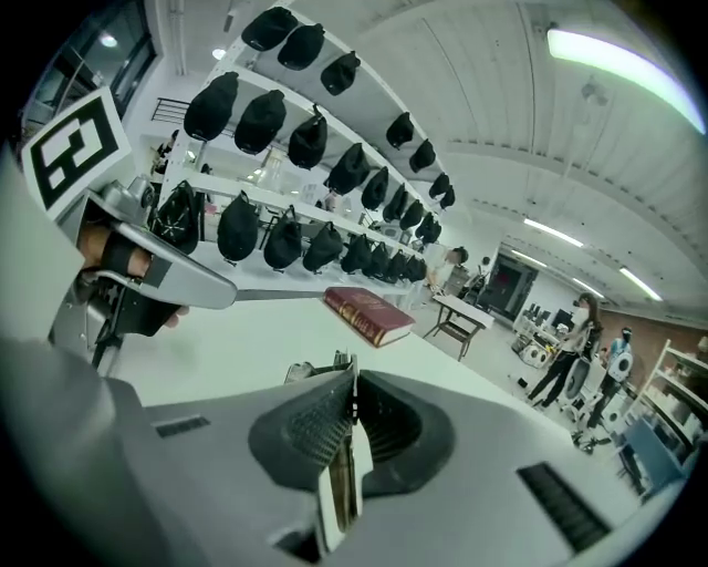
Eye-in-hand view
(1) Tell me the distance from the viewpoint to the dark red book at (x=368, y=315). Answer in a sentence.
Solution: In this image, the depth of the dark red book at (x=368, y=315) is roughly 37.8 cm.
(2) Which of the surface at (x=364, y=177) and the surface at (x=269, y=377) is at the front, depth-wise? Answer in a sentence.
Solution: In the comparison between the surface at (x=364, y=177) and the surface at (x=269, y=377), the closer to the camera is the surface at (x=269, y=377).
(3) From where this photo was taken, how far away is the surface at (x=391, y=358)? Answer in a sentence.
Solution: The distance from the camera to the surface at (x=391, y=358) comes out to 32.8 cm.
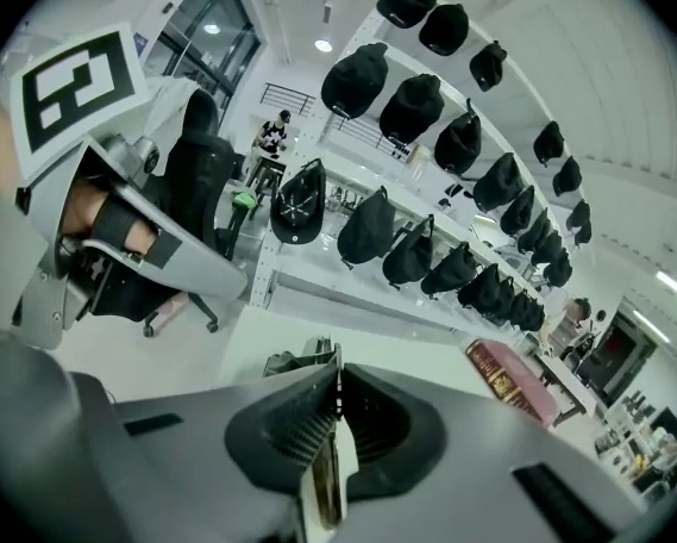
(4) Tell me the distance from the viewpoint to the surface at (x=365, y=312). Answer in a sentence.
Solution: In this image, the depth of the surface at (x=365, y=312) is roughly 148.0 cm.
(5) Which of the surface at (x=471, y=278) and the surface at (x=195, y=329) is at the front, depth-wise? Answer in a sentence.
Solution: In the comparison between the surface at (x=471, y=278) and the surface at (x=195, y=329), the closer to the camera is the surface at (x=471, y=278).
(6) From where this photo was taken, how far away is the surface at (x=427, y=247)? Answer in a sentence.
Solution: The distance from the camera to the surface at (x=427, y=247) comes out to 57.5 cm.
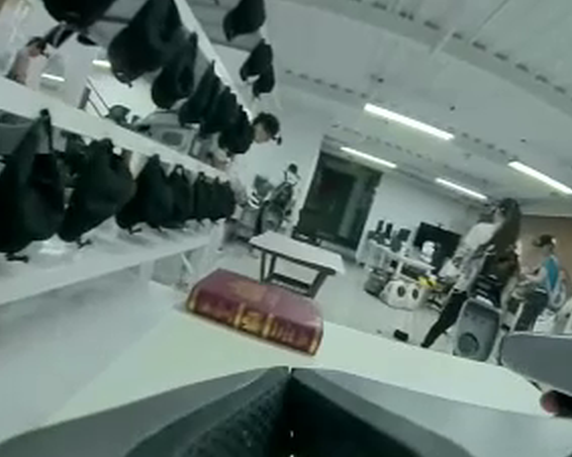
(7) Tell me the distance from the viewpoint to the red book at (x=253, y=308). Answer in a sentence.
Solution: In this image, the depth of the red book at (x=253, y=308) is roughly 46.9 cm.
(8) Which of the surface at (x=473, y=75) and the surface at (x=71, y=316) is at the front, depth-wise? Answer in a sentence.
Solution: In the comparison between the surface at (x=473, y=75) and the surface at (x=71, y=316), the closer to the camera is the surface at (x=71, y=316).
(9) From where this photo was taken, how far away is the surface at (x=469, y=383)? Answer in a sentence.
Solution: The distance from the camera to the surface at (x=469, y=383) comes out to 54.4 cm.
